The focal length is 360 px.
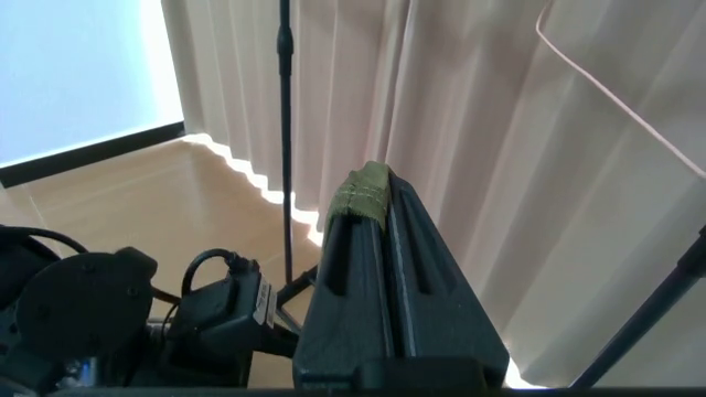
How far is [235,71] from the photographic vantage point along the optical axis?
1.23 meters

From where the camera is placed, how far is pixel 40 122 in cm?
147.7

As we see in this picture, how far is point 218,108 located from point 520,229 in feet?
3.74

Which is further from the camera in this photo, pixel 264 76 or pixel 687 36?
pixel 264 76

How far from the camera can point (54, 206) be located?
139.8cm

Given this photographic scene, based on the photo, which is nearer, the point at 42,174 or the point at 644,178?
the point at 644,178

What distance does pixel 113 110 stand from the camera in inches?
64.93

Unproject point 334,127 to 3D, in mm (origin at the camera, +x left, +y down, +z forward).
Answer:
(49, -204, 1018)

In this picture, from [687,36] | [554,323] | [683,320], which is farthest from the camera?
[554,323]

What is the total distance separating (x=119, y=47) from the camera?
5.042ft

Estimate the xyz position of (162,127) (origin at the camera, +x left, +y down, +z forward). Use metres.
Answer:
(0.980, -0.374, 1.844)

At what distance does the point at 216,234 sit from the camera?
4.266ft

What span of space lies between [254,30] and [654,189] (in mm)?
1046

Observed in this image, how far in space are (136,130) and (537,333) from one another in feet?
6.24

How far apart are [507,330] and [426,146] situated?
0.57 metres

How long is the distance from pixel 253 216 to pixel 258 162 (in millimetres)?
215

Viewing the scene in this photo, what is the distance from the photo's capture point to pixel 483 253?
0.94m

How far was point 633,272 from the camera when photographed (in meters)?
0.73

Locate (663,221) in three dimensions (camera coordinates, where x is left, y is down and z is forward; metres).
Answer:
(-0.572, 0.040, 0.653)

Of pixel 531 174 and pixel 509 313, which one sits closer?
pixel 531 174

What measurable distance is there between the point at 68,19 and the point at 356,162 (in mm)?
1293

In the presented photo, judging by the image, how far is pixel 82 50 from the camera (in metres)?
1.45

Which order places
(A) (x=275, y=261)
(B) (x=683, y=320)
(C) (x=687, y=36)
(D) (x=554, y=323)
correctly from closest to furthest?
(C) (x=687, y=36) → (B) (x=683, y=320) → (D) (x=554, y=323) → (A) (x=275, y=261)
